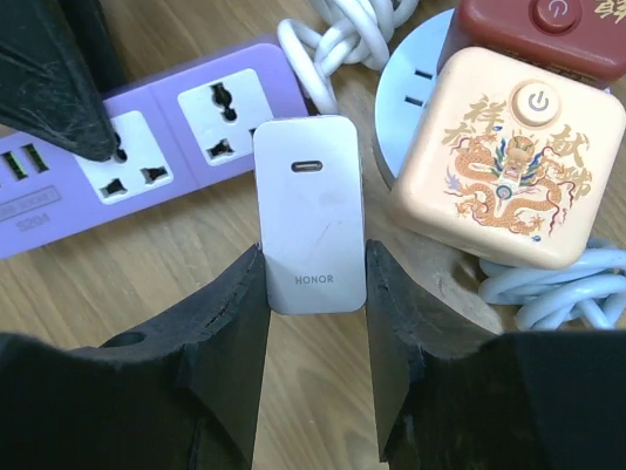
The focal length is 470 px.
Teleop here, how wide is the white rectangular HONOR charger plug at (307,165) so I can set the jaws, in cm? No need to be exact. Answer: It measures about 3 centimeters.
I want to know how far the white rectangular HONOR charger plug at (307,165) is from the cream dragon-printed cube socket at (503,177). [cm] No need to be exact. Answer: I get 5 centimeters.
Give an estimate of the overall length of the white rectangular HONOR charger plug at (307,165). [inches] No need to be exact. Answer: Best guess, 2 inches.
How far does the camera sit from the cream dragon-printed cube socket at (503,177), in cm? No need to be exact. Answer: Roughly 13 centimeters.
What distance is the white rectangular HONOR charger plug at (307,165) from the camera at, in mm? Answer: That's 130 millimeters.
